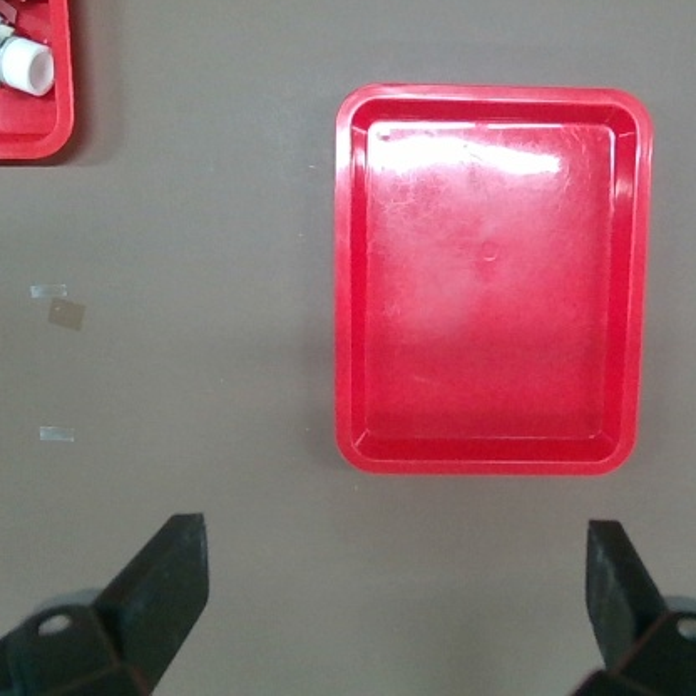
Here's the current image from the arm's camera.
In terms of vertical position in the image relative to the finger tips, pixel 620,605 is further down.
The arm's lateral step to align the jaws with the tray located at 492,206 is 6 cm to the right.
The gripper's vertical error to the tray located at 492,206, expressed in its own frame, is 9 cm up.
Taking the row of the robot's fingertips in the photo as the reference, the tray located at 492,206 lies above it.
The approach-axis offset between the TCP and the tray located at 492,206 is 42 cm.
